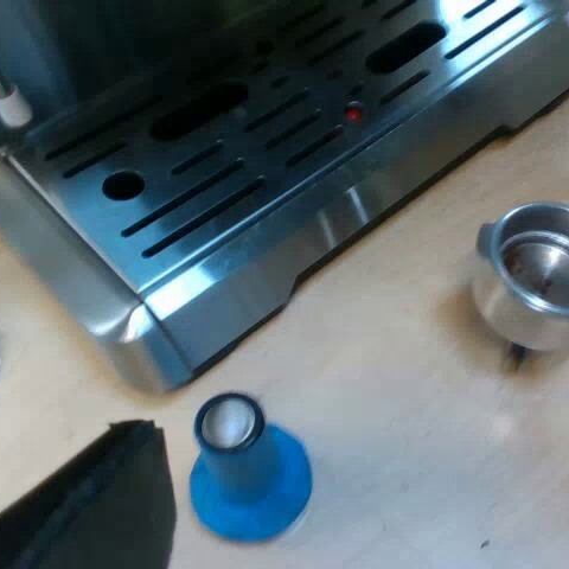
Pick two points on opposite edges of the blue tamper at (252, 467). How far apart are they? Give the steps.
Actual size ~ 4.8 cm
Edge pixels: (193, 467), (309, 467)
Size in pixels = 309 - 193 = 116 px
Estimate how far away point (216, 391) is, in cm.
33.6
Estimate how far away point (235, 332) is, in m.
0.329
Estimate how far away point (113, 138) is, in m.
0.346
